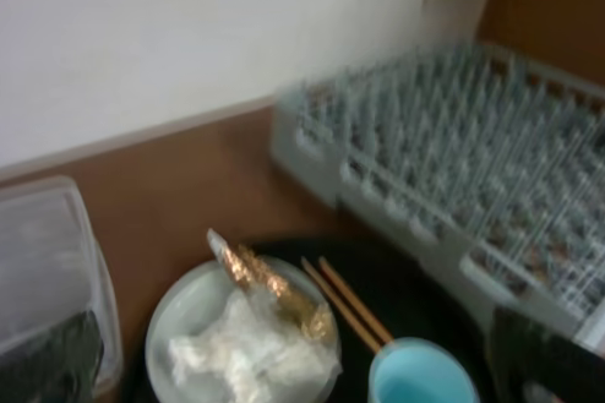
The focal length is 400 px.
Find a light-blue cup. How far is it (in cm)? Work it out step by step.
Location: (420, 379)
Edges: (370, 372), (465, 372)
Size in the image = 465 − 370 = 95 px
True size ≈ 7.8 cm
Distance = focal length × true size / size in the image = 400 × 7.8 / 95 = 32.8 cm
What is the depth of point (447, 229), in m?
0.42
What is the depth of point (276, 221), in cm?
54.4
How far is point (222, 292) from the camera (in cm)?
44.5
